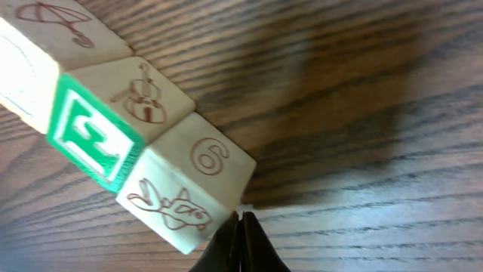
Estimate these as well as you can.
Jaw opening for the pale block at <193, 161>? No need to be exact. About 3 centimeters
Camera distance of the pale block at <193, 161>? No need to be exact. About 7 centimeters
